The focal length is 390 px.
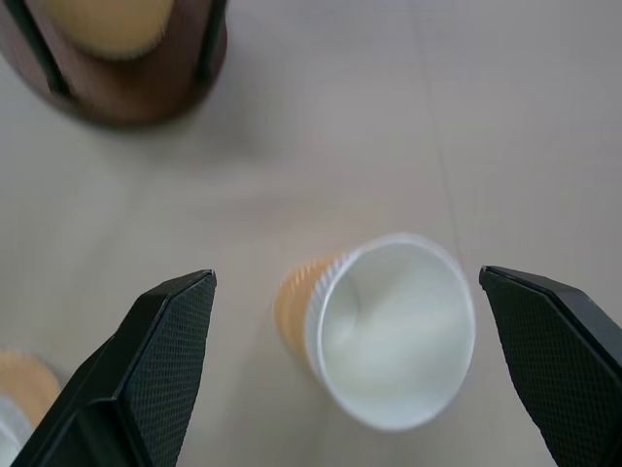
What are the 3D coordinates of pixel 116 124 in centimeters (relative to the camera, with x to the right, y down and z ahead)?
(-9.5, -5.5, 19.0)

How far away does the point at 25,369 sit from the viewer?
162mm

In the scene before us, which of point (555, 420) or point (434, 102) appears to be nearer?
point (555, 420)

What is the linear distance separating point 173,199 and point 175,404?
5.68 inches

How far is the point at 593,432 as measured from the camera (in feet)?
0.203

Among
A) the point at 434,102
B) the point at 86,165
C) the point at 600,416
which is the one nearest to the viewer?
the point at 600,416

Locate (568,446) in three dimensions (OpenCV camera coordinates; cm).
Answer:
(4.6, 3.8, 6.7)

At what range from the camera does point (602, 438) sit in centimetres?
6.1

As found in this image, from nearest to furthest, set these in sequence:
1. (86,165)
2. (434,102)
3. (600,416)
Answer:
(600,416) → (86,165) → (434,102)

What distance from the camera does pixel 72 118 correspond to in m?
0.184

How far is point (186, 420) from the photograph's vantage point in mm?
77

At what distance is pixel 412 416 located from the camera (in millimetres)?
161

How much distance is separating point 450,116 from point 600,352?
263 millimetres

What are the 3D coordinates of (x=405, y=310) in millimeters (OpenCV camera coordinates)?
(49, 38, 189)

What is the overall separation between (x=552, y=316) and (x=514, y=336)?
0.054 feet

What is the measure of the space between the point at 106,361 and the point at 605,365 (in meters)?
0.081

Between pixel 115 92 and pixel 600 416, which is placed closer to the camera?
pixel 600 416

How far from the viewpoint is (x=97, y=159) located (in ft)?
0.612

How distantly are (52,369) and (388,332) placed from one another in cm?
15.6

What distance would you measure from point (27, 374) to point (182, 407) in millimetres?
131

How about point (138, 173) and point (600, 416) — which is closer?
point (600, 416)

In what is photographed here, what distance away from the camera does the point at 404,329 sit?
0.188 metres

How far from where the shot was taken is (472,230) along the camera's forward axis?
0.961 feet
